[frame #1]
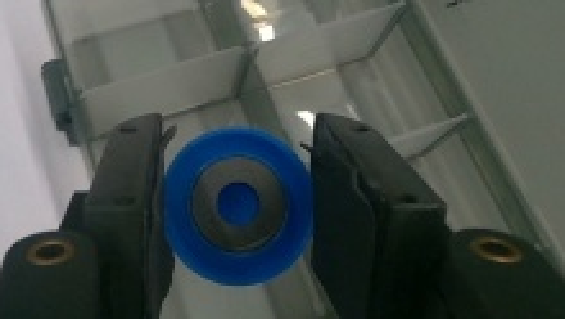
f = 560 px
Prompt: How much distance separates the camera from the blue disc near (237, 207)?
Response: 9.3 cm

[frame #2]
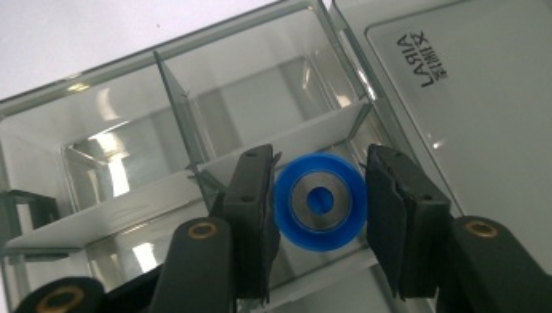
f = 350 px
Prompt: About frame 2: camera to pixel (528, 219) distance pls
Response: 14.0 cm

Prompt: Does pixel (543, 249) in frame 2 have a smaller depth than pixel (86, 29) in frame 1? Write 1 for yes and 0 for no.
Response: 1

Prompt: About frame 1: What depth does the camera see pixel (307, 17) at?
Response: 25.2 cm

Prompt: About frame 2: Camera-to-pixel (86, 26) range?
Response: 17.6 cm

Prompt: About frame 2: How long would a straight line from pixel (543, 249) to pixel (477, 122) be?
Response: 5.8 cm

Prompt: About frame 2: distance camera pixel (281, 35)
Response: 14.1 cm

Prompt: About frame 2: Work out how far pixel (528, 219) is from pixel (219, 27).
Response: 14.6 cm

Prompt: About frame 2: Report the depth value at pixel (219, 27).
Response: 12.7 cm

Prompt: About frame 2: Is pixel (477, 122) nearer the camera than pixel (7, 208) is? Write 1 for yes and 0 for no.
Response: 0

